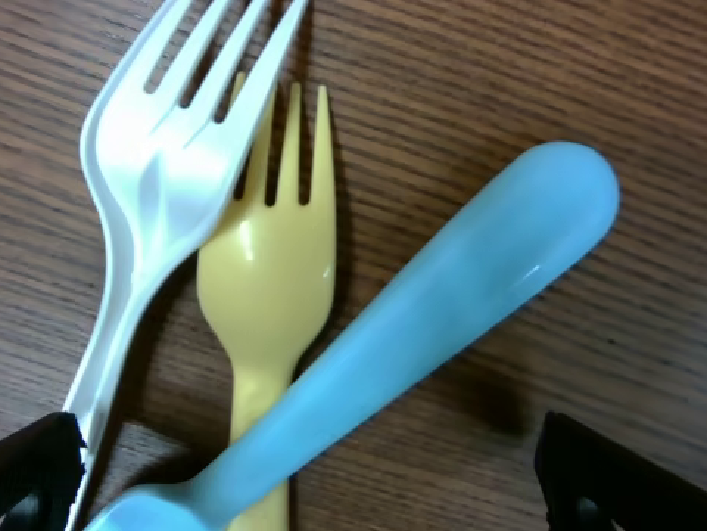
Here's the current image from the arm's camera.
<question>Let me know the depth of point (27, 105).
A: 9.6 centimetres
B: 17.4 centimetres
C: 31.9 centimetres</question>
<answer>A</answer>
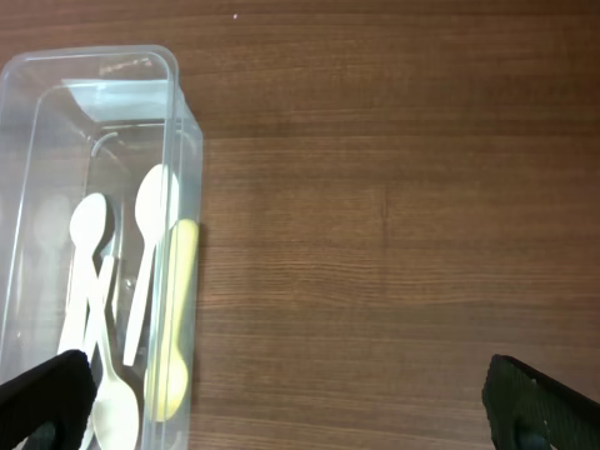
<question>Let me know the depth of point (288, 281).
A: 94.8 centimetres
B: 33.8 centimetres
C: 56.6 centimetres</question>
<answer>B</answer>
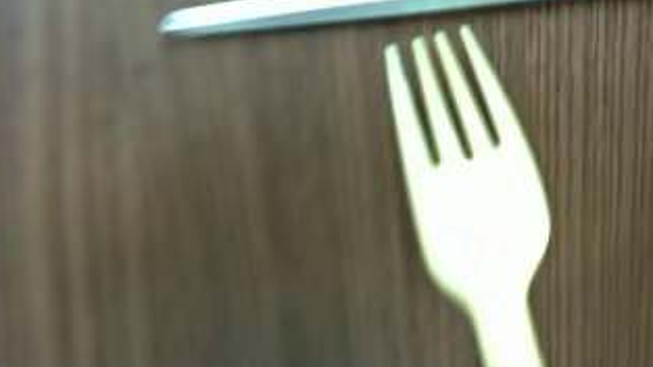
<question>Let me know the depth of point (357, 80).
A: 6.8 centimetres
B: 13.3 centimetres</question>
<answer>B</answer>
